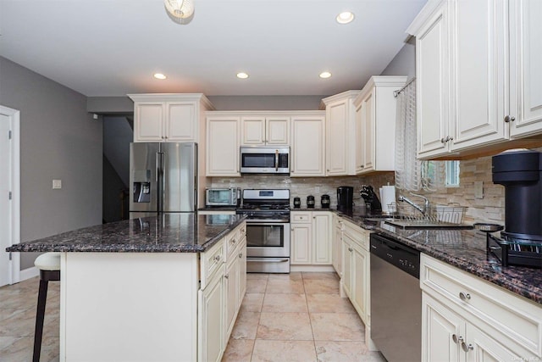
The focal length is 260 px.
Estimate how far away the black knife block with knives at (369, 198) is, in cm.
309.4
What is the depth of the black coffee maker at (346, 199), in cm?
368.9
